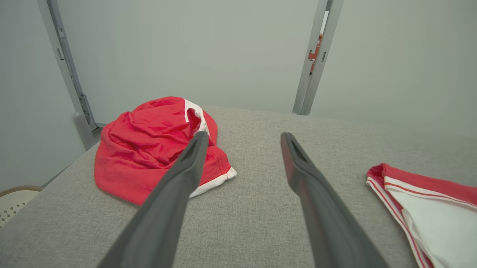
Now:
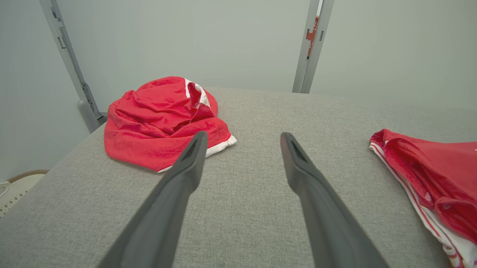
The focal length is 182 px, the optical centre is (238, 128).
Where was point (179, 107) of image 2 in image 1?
[177, 131]
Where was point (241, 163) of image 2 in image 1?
[241, 201]
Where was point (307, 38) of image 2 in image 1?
[309, 59]
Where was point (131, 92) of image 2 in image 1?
[127, 113]
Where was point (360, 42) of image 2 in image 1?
[362, 64]
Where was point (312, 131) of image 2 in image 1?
[316, 163]
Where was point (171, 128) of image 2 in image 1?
[167, 159]
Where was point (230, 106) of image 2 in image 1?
[230, 130]
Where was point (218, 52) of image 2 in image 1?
[220, 69]
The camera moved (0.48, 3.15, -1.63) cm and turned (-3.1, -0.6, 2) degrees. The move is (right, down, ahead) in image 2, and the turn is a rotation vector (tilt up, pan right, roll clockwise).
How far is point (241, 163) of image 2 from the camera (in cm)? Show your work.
Same point in image 1: (241, 201)
Lens distortion: small
Without the rotation = (241, 201) rotated by (3.1, 0.6, -2) degrees = (245, 190)
Parallax in y = 190 - 163 = 27 px
Pixels from centre = 190 - 128 = 62 px
Depth = (focal length * move down - pixels from centre * move ahead) / parallax = (182 * 3.15 - 62 * (-1.63)) / 27 = (573.3 - (-101.06)) / 27 = 674.36 / 27 = 25.0 cm
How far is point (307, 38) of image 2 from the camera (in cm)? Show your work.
Same point in image 1: (309, 59)
Lens distortion: small
Without the rotation = (309, 59) rotated by (3.1, 0.6, -2) degrees = (310, 45)
Parallax in y = 45 - 38 = 7 px, too small to triangulate
Depth ≈ 68.7 cm
